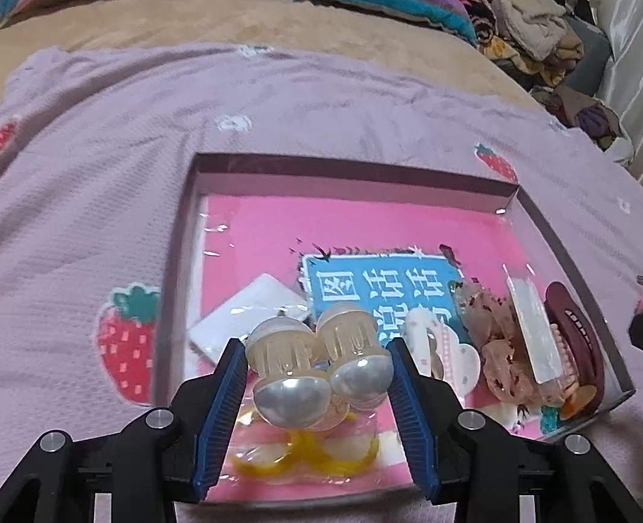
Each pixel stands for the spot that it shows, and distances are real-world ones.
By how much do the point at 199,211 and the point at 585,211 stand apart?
1.502ft

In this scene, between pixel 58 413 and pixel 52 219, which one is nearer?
pixel 58 413

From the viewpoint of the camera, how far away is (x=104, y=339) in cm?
17.9

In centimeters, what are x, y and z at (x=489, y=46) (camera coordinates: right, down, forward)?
(74.9, -94.4, 132.0)

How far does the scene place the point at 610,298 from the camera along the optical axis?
0.976 ft

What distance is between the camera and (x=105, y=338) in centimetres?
18.0

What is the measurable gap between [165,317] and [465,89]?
65.6 cm

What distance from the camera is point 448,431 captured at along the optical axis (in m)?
0.07

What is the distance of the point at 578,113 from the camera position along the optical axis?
1219mm

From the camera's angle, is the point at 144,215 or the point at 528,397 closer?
the point at 528,397

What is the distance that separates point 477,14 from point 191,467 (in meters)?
1.74

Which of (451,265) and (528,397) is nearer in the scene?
(528,397)

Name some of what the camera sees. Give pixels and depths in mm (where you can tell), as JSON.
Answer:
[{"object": "pink liner", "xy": [354, 225], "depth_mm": 286}, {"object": "lilac strawberry-print blanket", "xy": [73, 187], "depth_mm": 235}, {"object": "clear bag", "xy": [308, 447]}, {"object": "blue printed card", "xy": [378, 290], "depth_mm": 245}]

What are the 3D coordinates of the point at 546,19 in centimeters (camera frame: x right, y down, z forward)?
(105.9, -112.3, 121.5)

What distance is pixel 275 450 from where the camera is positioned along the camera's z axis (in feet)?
0.50

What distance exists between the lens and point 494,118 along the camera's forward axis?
0.52 metres

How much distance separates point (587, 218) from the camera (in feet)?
1.27

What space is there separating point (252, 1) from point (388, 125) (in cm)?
69.4
